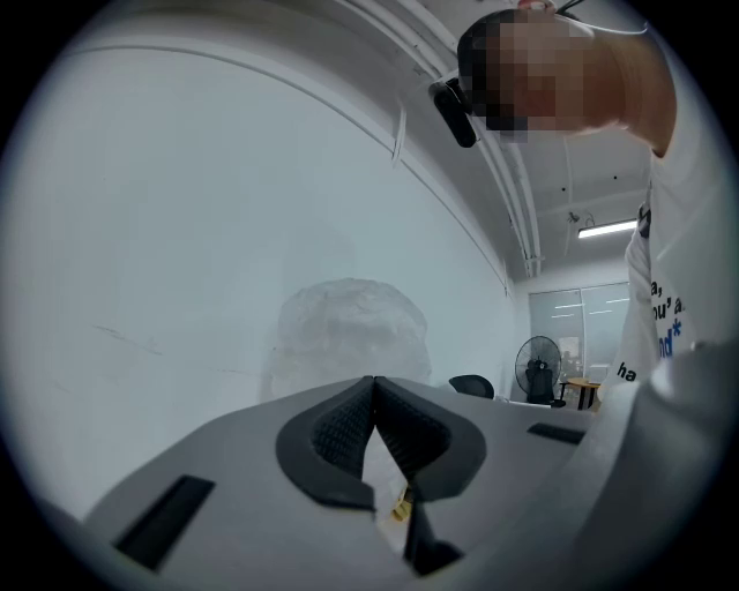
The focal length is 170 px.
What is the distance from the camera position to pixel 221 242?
294 millimetres

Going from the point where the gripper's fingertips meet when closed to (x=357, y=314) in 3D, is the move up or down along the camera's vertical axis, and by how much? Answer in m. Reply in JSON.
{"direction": "up", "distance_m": 0.025}

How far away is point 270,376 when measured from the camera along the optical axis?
0.326 meters

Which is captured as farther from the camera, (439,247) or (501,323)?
(501,323)

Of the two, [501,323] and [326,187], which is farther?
[501,323]

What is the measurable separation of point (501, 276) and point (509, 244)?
151.8cm

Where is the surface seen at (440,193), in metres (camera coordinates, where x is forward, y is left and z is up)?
(0.997, -0.452, 0.637)

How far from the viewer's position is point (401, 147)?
75.3cm

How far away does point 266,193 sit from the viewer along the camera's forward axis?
0.361m

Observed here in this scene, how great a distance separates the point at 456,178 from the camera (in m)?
1.342

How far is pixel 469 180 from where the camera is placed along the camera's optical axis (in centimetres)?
160.4

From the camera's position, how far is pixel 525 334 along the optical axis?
289.5cm

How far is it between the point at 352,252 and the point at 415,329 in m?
0.342

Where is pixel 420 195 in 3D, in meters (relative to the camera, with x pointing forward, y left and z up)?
(0.836, -0.266, 0.508)

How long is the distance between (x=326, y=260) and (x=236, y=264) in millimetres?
219

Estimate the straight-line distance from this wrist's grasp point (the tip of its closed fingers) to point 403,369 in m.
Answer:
0.127

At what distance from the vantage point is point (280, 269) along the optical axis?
374 mm

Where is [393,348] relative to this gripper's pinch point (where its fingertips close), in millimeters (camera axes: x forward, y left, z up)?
(108, -21, -20)

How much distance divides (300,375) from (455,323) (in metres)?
0.923

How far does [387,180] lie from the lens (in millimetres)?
669

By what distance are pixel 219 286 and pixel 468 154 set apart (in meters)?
2.309

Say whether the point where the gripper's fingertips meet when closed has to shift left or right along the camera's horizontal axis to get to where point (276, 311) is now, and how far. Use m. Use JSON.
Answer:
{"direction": "left", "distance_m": 0.218}

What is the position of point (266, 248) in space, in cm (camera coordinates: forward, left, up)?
(35.7, 23.9, 9.7)

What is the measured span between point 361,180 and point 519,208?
1.948 m

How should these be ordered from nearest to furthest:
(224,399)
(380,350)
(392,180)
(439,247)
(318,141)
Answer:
(380,350), (224,399), (318,141), (392,180), (439,247)

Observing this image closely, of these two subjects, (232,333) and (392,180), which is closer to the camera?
(232,333)

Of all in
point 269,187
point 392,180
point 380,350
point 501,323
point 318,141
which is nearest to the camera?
point 380,350
